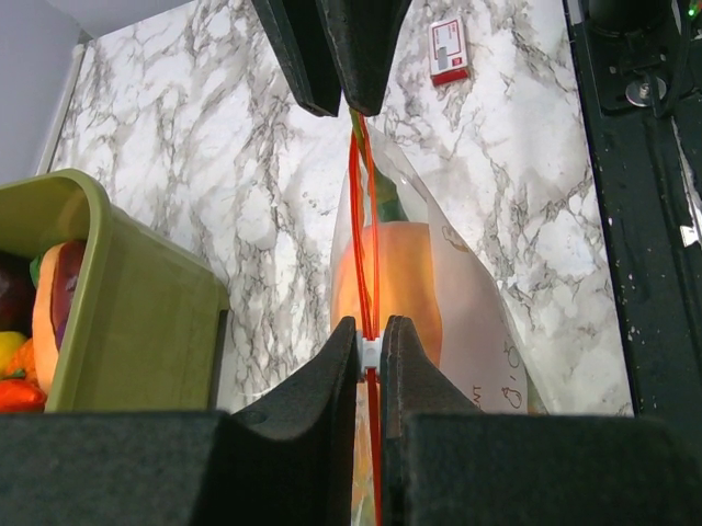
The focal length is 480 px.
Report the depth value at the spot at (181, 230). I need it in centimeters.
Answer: That's 55.8 centimeters.
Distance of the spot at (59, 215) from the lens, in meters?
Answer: Roughly 0.452 meters.
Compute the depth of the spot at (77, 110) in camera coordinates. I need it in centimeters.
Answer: 75.1 centimeters from the camera.
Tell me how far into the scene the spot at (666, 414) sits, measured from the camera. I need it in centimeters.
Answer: The depth is 29.4 centimeters.
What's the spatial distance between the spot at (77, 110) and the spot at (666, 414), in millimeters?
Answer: Around 835 millimeters.
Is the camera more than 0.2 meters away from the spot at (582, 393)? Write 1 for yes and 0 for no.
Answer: 1
